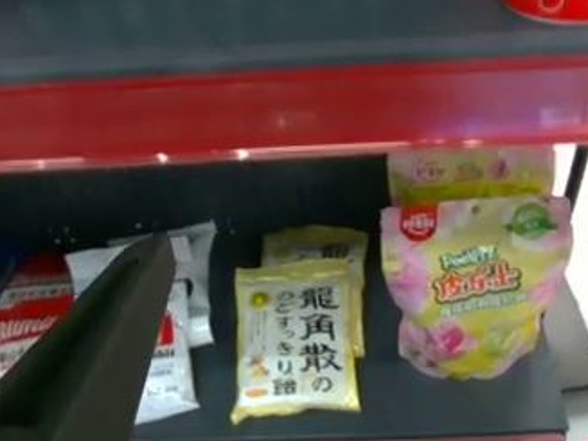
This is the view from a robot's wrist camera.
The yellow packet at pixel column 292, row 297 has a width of 0.119 m.
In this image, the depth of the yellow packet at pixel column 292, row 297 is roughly 0.673 m.
